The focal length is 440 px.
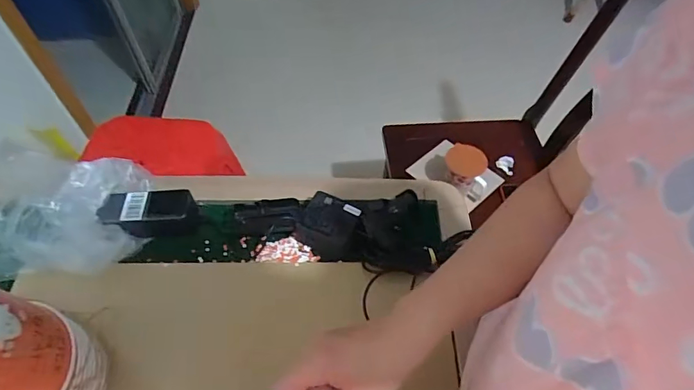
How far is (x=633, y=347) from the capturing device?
0.766 feet

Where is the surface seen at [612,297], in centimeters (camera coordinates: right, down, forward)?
(14.9, 5.8, 24.7)

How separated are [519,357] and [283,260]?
386mm

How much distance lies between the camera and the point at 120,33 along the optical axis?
214.7 cm

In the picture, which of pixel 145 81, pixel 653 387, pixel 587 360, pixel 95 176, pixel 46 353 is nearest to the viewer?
pixel 653 387

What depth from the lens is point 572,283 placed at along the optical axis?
27.6cm

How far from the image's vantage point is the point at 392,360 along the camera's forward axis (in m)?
0.337

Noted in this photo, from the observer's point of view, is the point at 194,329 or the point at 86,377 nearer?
the point at 86,377

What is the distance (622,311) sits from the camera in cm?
24.0

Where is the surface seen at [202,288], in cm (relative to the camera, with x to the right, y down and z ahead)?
(-19.6, 12.6, 59.5)

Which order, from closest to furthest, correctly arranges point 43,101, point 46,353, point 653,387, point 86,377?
point 653,387 < point 46,353 < point 86,377 < point 43,101

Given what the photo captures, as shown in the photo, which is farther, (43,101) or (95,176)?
(43,101)

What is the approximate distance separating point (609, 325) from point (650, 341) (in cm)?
2.3

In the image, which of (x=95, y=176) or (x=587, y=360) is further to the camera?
(x=95, y=176)

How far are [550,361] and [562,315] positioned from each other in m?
0.032

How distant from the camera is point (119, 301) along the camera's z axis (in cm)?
58.7

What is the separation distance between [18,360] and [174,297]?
20.3 cm

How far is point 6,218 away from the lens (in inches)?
24.16

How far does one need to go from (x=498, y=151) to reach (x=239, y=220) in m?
0.759

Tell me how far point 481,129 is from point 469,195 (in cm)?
22.5

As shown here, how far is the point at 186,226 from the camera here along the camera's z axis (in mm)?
668

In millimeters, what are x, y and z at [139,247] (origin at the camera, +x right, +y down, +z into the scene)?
(-305, 77, 646)

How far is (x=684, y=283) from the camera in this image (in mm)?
212
